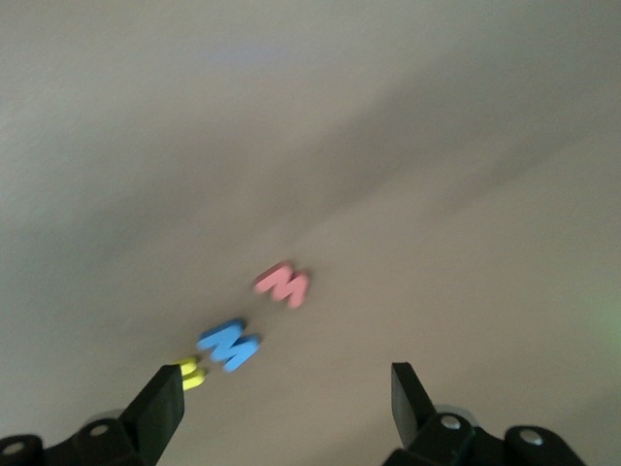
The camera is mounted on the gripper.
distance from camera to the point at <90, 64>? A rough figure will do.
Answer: Roughly 0.19 m.
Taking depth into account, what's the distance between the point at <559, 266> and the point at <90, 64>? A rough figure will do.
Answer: Roughly 0.35 m.
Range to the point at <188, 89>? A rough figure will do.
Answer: Roughly 0.20 m.
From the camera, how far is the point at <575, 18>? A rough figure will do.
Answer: Roughly 0.22 m.
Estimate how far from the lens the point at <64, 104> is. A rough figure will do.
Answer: Roughly 0.19 m.
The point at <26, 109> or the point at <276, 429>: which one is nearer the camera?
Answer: The point at <26, 109>.
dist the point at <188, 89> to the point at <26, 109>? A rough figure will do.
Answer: Roughly 0.08 m.
